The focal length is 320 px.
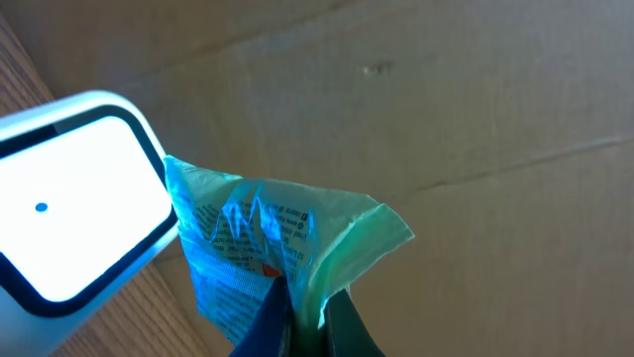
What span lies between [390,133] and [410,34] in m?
0.067

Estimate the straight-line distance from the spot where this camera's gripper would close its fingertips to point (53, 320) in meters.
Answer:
0.108

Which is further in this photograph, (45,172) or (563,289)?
(563,289)

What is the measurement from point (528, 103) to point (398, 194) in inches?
4.30

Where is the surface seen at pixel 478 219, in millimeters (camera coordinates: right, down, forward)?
(132, 34, 255)

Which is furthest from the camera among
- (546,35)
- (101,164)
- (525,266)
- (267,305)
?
(525,266)

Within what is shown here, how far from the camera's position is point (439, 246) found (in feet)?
0.878

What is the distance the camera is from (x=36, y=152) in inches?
5.16

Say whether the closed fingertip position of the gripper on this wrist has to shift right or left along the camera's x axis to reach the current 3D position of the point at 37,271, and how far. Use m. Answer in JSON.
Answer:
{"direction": "left", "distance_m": 0.109}

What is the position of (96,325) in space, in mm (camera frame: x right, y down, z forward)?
(-142, 97, 207)

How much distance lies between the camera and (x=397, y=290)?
0.290 m

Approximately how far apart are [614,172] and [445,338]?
0.651 feet

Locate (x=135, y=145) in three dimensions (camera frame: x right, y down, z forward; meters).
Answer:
(-0.095, -0.017, 0.170)

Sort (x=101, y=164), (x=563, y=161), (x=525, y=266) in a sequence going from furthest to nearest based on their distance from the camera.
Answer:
(x=525, y=266)
(x=563, y=161)
(x=101, y=164)

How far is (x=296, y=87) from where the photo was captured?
0.230 metres

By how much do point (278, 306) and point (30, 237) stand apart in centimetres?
11.7

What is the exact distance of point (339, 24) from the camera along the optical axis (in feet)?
0.703

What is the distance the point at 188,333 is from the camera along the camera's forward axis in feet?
0.950

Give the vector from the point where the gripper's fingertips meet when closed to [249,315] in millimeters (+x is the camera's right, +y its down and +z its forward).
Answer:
(-20, 9, 7)

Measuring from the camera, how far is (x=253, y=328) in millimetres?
63

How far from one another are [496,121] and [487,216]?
76 millimetres

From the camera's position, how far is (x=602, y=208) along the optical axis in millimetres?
244

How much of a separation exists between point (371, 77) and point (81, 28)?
0.210 metres

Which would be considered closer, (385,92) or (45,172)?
(45,172)

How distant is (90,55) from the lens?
23.2 centimetres

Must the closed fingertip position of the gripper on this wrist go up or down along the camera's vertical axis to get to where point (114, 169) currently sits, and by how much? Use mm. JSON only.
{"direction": "up", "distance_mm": 39}

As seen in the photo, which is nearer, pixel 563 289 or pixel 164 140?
pixel 164 140
